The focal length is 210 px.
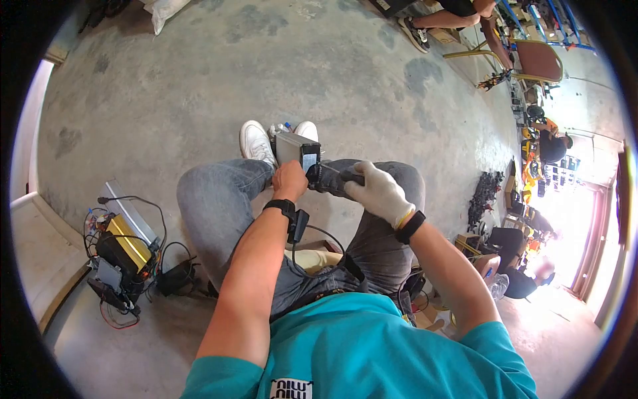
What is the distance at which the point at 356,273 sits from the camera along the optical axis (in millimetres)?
429

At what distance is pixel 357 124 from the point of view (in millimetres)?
827

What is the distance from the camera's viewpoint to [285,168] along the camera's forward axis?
1.462ft

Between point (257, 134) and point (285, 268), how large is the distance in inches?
18.25

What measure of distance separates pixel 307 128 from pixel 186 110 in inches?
18.31

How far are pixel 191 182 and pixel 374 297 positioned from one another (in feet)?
1.19

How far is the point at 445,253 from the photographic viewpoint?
0.28 meters

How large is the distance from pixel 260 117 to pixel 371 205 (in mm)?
544

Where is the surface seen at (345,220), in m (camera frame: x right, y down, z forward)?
(0.118, 0.098, 0.915)

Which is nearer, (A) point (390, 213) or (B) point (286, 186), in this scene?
(A) point (390, 213)

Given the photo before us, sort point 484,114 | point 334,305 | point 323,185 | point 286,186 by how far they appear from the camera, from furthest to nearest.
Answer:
point 484,114 > point 323,185 > point 286,186 > point 334,305

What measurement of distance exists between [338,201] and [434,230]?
0.61m

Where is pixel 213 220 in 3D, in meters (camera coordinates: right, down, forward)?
(-0.162, 0.034, 0.283)

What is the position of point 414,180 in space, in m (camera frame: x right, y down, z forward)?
(0.222, -0.043, 0.438)

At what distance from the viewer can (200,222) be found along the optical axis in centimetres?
27.5

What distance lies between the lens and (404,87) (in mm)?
811

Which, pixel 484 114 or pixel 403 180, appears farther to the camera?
pixel 484 114

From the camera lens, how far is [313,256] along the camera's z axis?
0.53 m

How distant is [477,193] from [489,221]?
368mm

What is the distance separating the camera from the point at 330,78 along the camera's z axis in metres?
0.72

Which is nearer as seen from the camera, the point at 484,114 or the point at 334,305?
the point at 334,305

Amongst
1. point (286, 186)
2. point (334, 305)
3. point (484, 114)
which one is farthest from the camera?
point (484, 114)

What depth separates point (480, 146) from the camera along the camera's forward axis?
1065 mm
